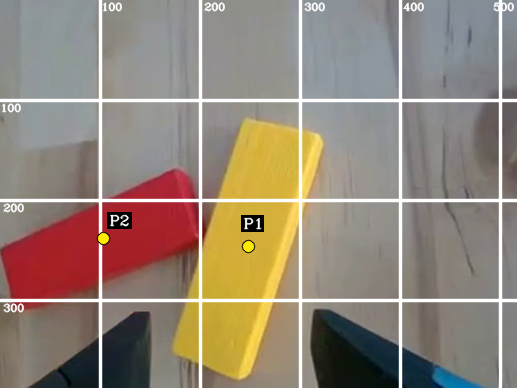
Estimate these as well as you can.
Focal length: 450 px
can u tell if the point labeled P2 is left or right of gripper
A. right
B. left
B

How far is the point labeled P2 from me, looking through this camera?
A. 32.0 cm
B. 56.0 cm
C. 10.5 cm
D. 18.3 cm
D

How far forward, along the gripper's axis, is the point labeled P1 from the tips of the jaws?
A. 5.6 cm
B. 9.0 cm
A

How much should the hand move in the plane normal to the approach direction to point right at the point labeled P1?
right: 0.9 cm; up: 0.1 cm

